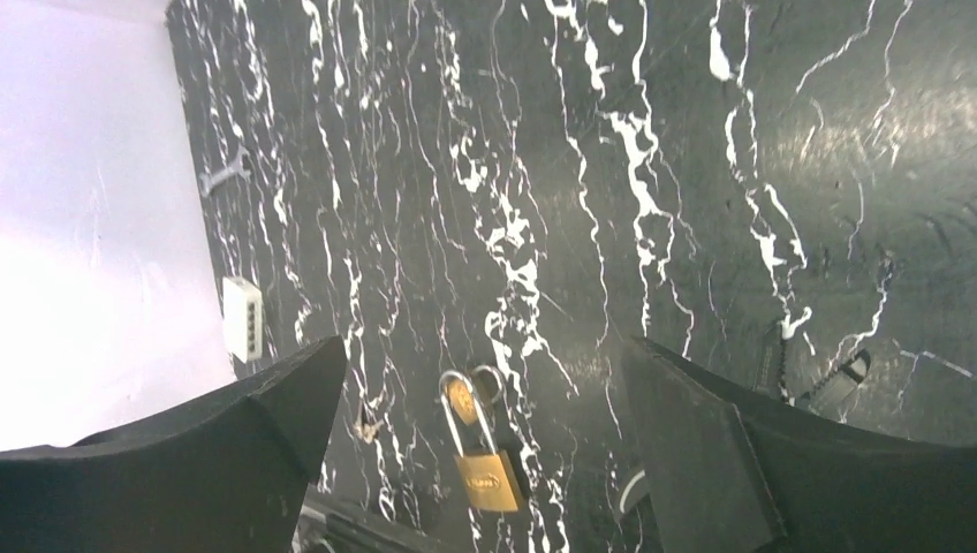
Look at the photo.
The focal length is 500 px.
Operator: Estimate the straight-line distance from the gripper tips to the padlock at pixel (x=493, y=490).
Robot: 273 millimetres
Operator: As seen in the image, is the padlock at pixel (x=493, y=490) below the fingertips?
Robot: yes
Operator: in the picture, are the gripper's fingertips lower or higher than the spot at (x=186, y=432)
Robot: higher
